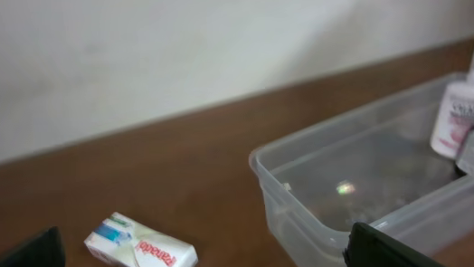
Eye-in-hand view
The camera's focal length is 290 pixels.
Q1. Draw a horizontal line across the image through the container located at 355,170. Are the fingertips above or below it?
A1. Below.

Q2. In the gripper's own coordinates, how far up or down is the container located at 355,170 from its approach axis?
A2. Down: 5.1 inches.

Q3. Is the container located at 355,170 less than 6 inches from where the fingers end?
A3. No.

